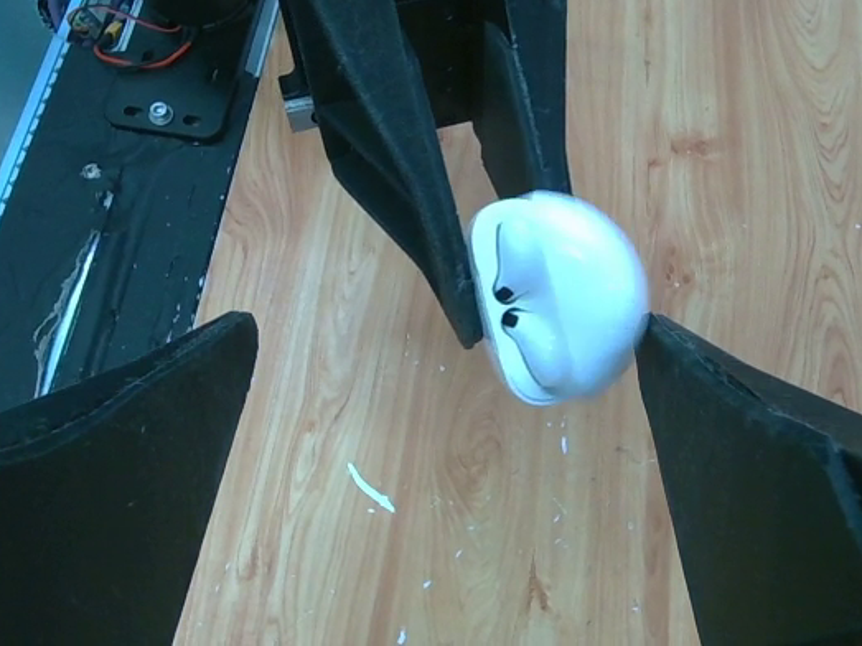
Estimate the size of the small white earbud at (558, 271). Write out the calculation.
Actual size ~ 4.7 cm
Edges: (541, 192), (585, 397)
Apparent size = sqrt((585 - 541)**2 + (397 - 192)**2) = 210 px
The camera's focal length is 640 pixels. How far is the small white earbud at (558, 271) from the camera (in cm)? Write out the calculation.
Distance from the camera = focal length * actual size / apparent size = 640 * 4.7 / 210 = 14.3 cm
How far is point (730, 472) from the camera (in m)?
0.098
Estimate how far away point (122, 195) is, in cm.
36.7
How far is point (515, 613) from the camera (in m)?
0.322
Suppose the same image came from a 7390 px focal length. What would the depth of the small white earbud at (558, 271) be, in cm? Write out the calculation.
Distance from the camera = focal length * actual size / apparent size = 7390 * 4.7 / 210 = 165.4 cm
